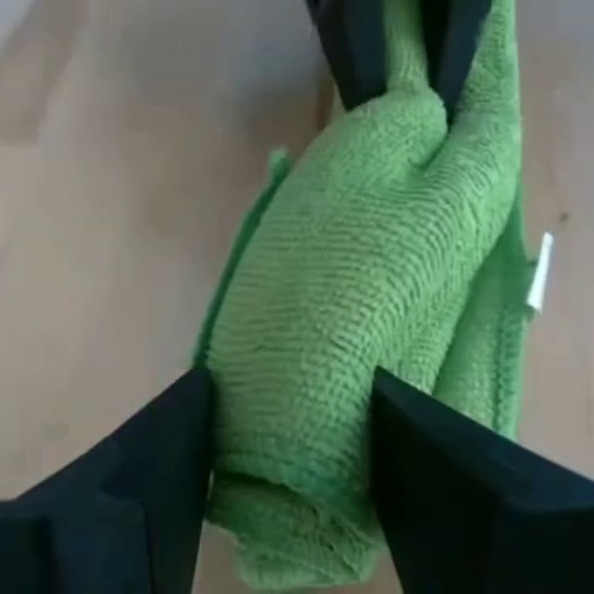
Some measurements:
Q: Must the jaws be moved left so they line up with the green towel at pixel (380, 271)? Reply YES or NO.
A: NO
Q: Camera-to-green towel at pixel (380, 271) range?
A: I'd estimate 9.5 centimetres.
